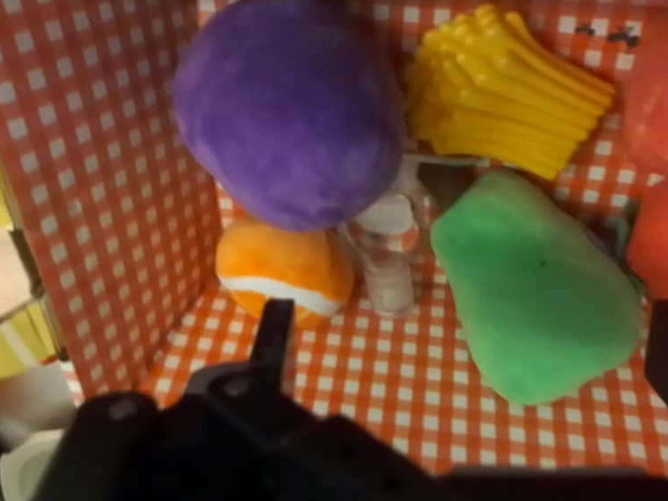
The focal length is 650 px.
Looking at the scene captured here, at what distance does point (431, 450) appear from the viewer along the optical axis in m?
0.24

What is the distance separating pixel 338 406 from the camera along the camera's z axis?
0.25 metres

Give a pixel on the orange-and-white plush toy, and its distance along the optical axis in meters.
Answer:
(284, 270), 0.253 meters

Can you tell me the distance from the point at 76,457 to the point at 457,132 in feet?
0.53

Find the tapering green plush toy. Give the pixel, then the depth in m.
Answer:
[537,293], 0.219 m

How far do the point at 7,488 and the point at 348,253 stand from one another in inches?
11.15

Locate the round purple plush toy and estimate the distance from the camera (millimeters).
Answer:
(293, 110), 172 millimeters

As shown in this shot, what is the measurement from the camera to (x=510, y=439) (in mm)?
241

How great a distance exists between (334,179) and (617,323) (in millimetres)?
113

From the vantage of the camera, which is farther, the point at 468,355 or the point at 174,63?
the point at 468,355

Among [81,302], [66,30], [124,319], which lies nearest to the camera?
[66,30]

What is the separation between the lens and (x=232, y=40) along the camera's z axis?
174 millimetres

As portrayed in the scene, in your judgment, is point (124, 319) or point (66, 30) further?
point (124, 319)

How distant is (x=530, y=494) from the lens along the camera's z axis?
0.300 ft

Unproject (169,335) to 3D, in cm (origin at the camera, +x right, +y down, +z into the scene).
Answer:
(-6.9, 3.6, 27.6)

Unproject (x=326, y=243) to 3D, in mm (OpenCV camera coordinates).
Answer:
(-3, -3, 264)

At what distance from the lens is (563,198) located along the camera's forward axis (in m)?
0.25

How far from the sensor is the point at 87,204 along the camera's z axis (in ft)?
0.69

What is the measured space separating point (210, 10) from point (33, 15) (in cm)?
7.9

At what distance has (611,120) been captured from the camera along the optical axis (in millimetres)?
227
